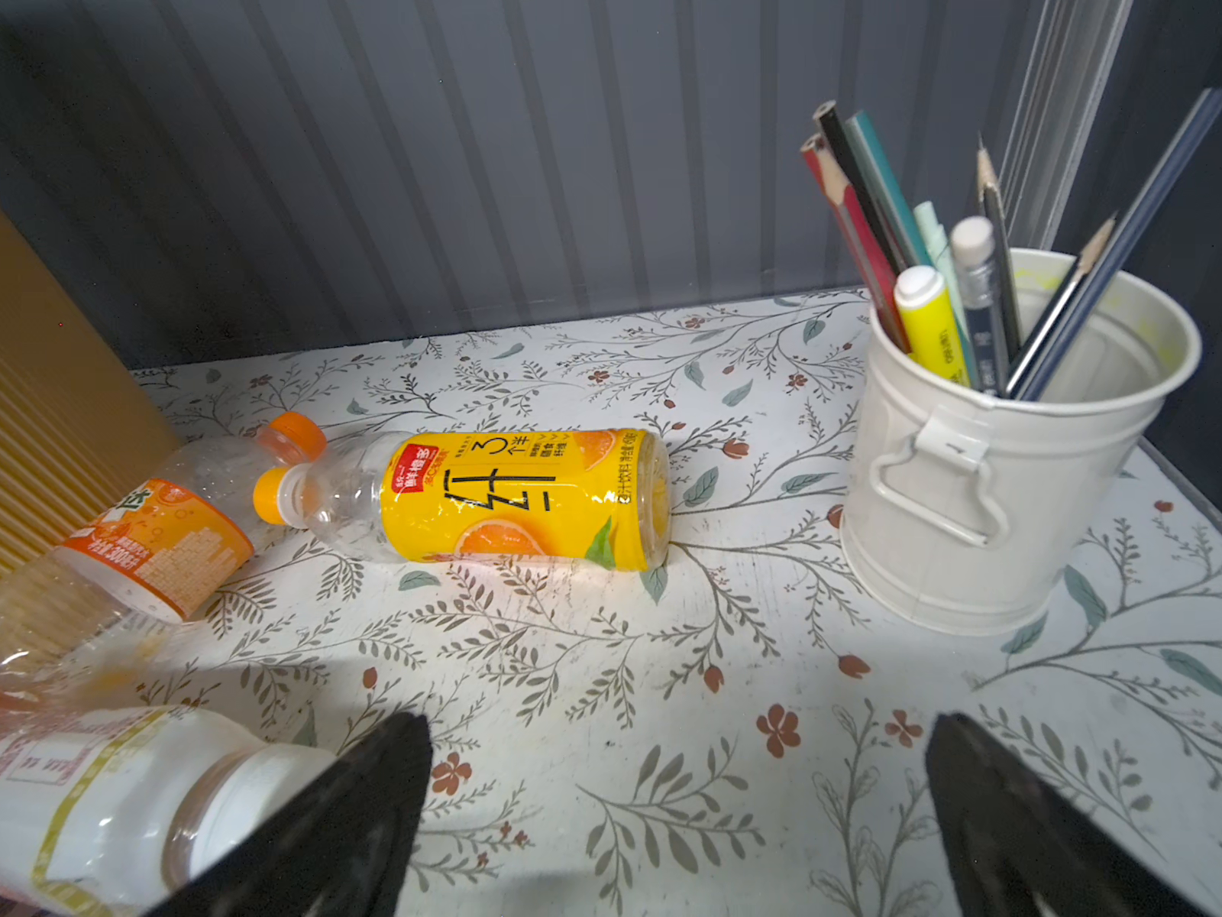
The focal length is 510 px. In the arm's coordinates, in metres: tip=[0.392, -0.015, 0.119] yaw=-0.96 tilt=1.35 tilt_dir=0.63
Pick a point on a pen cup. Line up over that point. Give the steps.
Pen cup: pixel (964, 516)
Going straight down, the gripper lands at: (707, 897)
Gap right in the picture ≈ 0.092 m
Gap up in the picture ≈ 0.074 m
Picture right, in the arm's axes = (cos(yaw), sin(yaw)) = (cos(-0.96), sin(-0.96)) = (0.574, -0.819)
Picture up, in the arm's axes = (-sin(yaw), cos(yaw)) = (0.819, 0.574)
Move = gap right × picture right + gap up × picture up = 0.092 × (0.574, -0.819) + 0.074 × (0.819, 0.574) = (0.113, -0.033) m
Goal = tip + move = (0.392, -0.015) + (0.113, -0.033) = (0.505, -0.048) m
Distance to move = √(0.113² + (-0.033)²) = 0.118 m
Lined up to begin with (within 0.02 m)? 0.118 ≥ 0.02, so no
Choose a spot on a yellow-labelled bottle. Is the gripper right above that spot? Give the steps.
Yellow-labelled bottle: pixel (519, 499)
Going straight down, the gripper lands at: (707, 897)
Gap right in the picture ≈ -0.074 m
Gap up in the picture ≈ 0.120 m
Picture right, in the arm's axes = (cos(yaw), sin(yaw)) = (cos(-0.96), sin(-0.96)) = (0.574, -0.819)
Picture up, in the arm's axes = (-sin(yaw), cos(yaw)) = (0.819, 0.574)
Move = gap right × picture right + gap up × picture up = -0.074 × (0.574, -0.819) + 0.120 × (0.819, 0.574) = (0.056, 0.129) m
Goal = tip + move = (0.392, -0.015) + (0.056, 0.129) = (0.448, 0.114) m
Distance to move = √(0.056² + 0.129²) = 0.141 m
Lined up (within 0.02 m)? 0.141 ≥ 0.02, so no
